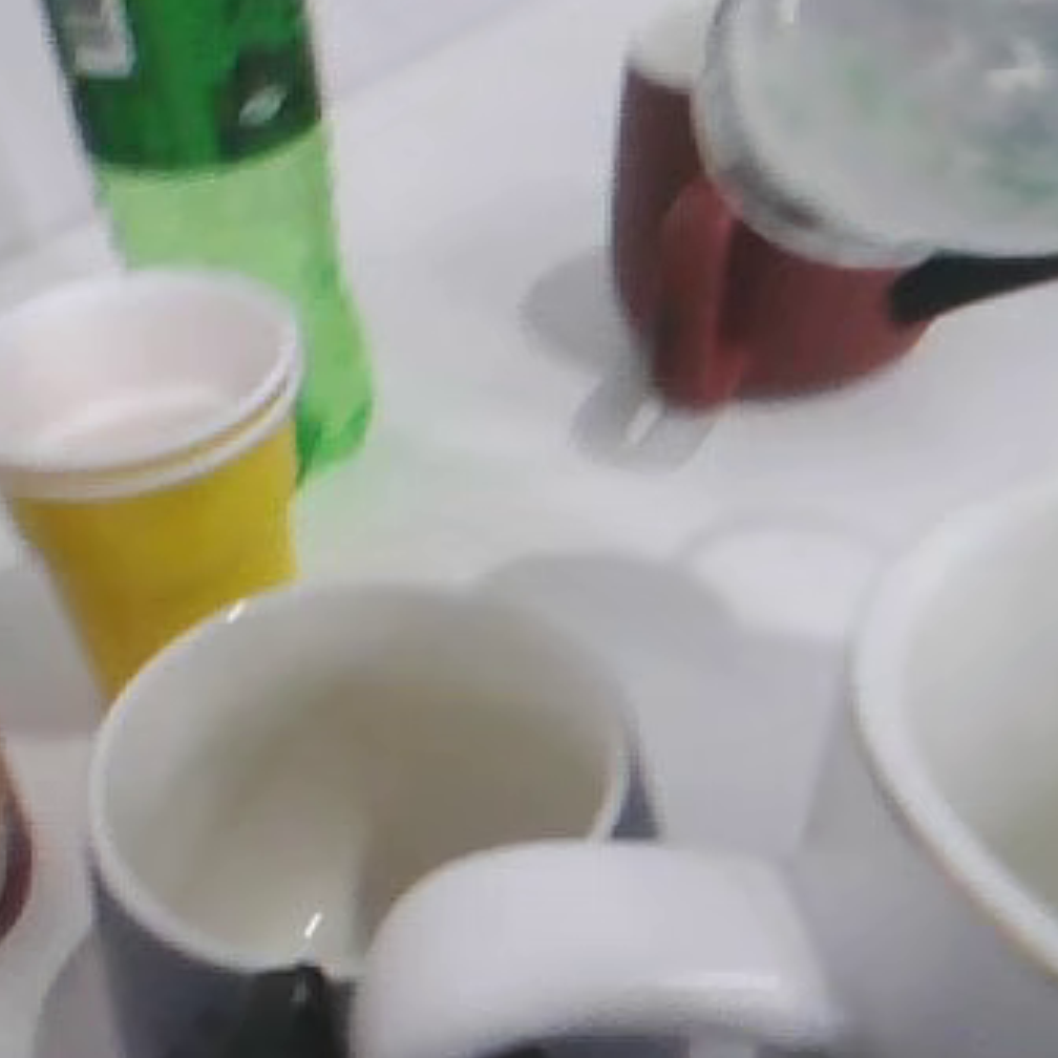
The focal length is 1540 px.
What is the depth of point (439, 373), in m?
0.437
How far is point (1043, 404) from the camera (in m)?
0.385
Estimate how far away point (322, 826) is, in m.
0.265
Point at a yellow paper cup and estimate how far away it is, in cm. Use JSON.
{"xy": [127, 407], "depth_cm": 33.8}
